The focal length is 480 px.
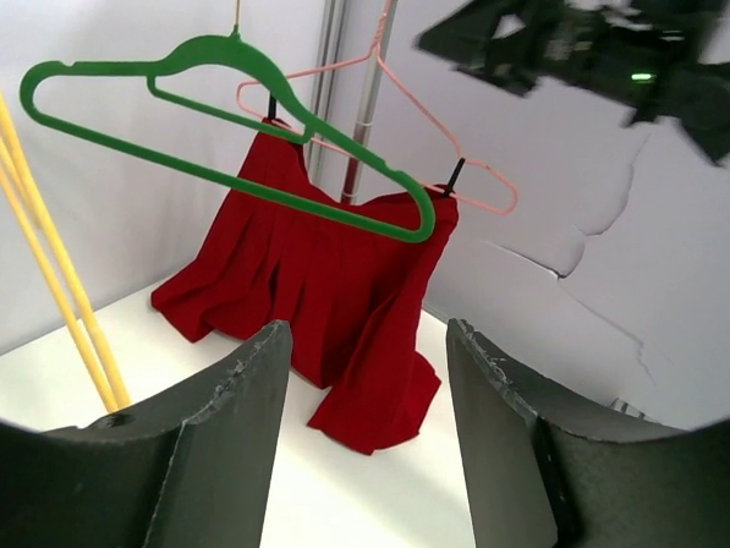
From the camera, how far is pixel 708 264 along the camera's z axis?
0.680 m

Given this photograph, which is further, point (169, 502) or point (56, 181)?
point (56, 181)

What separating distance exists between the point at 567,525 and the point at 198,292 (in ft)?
2.445

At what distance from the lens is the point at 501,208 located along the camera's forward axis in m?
0.820

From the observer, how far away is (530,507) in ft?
0.246

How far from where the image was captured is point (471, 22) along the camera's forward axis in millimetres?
425

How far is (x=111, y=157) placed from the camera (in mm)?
630

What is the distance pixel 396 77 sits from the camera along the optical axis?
32.59 inches

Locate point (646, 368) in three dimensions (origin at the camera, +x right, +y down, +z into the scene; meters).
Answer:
(0.467, 0.158, 0.790)

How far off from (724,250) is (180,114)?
79.7 cm

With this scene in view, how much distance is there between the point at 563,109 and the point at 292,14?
449 mm

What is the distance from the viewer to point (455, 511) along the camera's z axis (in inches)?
24.21

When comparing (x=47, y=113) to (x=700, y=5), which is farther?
(x=47, y=113)

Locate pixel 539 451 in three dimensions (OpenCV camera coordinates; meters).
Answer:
(0.026, 0.026, 0.070)

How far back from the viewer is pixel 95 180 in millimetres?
628

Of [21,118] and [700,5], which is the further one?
[21,118]

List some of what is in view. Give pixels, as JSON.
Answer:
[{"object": "green hanger", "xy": [212, 54]}]
